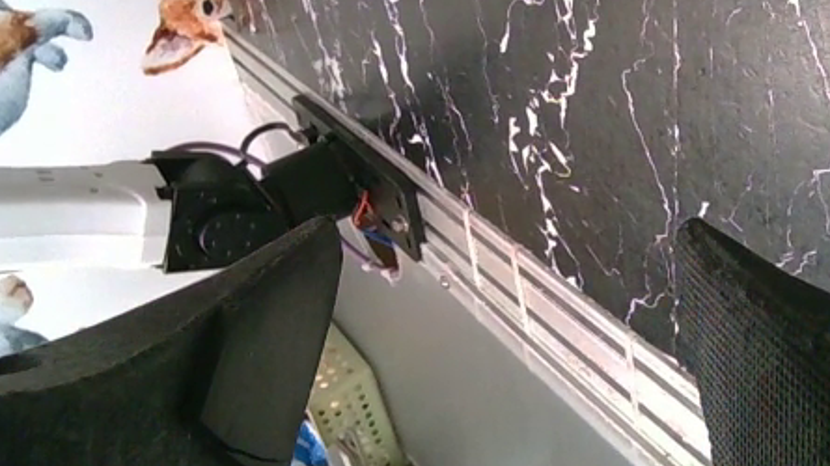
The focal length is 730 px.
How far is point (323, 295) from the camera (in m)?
0.134
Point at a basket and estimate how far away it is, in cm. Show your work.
Pixel: (345, 407)
Endpoints: (317, 426), (380, 400)
Span in the image = sqrt((380 - 317)^2 + (426 - 400)^2) = 68 px
Physical span ≈ 7.6 cm
Distance = focal length * physical span / span in the image = 730 * 7.6 / 68 = 81.6 cm
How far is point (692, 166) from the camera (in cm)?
25.3
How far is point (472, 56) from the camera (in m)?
0.353
